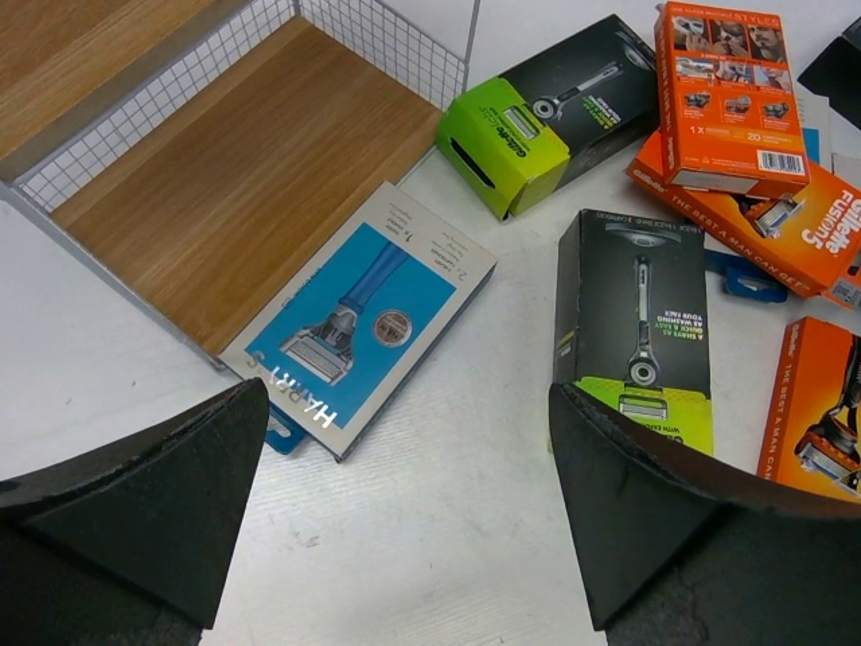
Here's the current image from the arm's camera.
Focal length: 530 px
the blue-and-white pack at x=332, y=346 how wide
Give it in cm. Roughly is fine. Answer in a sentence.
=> For the blue-and-white pack at x=332, y=346, the width is 11 cm.
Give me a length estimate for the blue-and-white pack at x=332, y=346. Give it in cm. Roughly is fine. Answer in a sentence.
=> Physically, the blue-and-white pack at x=332, y=346 is about 19 cm in length.
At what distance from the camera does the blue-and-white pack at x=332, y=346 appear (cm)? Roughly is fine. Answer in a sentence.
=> From the lens, the blue-and-white pack at x=332, y=346 is about 38 cm away.
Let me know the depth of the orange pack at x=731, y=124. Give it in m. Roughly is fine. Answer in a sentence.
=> The orange pack at x=731, y=124 is at a depth of 0.40 m.
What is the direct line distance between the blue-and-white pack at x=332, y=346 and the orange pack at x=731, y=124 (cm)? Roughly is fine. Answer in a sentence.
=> From the blue-and-white pack at x=332, y=346 to the orange pack at x=731, y=124 it is 34 cm.
